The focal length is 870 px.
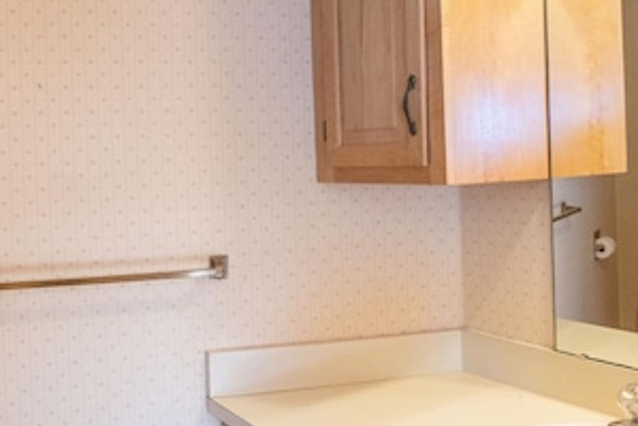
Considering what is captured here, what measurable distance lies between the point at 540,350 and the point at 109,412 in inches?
40.0

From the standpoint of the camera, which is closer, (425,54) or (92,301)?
(425,54)

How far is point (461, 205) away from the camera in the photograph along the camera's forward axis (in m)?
2.24

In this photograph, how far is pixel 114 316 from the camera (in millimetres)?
2051

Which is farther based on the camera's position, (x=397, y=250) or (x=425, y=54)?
(x=397, y=250)

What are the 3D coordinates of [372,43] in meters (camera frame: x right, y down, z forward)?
(0.11, -0.36, 1.86)

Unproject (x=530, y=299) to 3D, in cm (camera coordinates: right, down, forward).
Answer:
(49, 20, 199)

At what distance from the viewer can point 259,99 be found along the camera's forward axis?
2.15 meters

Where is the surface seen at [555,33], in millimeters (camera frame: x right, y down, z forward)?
(496, -377, 1817)

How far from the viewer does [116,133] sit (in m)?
2.06

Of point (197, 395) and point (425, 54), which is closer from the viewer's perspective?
point (425, 54)

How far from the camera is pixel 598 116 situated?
178 centimetres

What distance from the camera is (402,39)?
176 centimetres

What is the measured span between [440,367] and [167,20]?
1094 mm

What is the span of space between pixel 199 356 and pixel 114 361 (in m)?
0.20

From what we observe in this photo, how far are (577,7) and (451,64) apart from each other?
32 cm

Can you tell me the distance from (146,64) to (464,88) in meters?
0.79

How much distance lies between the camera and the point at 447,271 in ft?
7.38

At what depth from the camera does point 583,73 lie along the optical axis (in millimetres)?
1788

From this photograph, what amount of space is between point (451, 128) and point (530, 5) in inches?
13.9

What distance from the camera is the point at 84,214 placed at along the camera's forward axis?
2.03m
